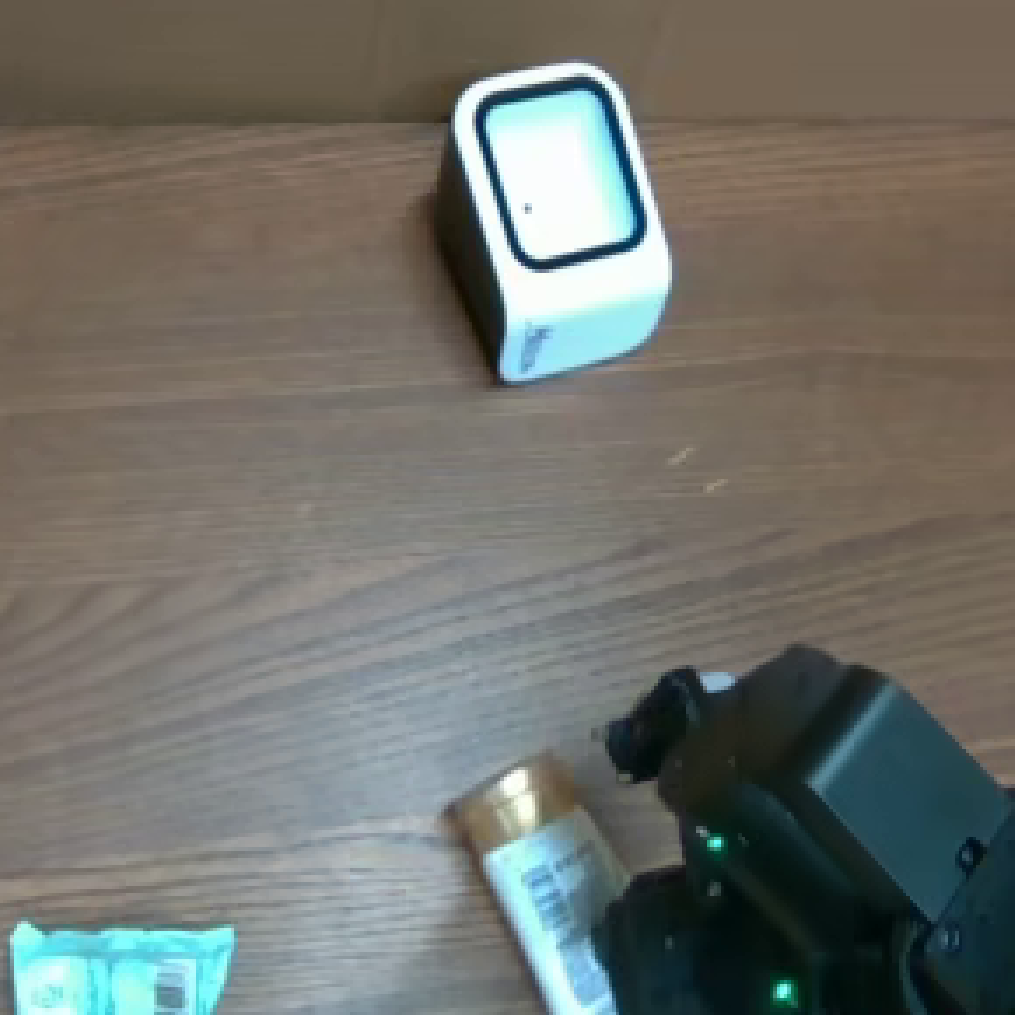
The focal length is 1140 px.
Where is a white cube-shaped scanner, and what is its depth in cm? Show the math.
Location: (551, 229)
Endpoints: (505, 73), (588, 363)
Size in pixels = sqrt((588 - 505)**2 + (363 - 73)**2) = 302 px
Physical size ~ 13.9 cm
Depth = focal length * physical size / size in pixels = 1140 * 13.9 / 302 = 52.5 cm
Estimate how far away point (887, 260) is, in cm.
64.9
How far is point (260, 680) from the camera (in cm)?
51.2
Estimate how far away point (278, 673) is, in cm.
51.4
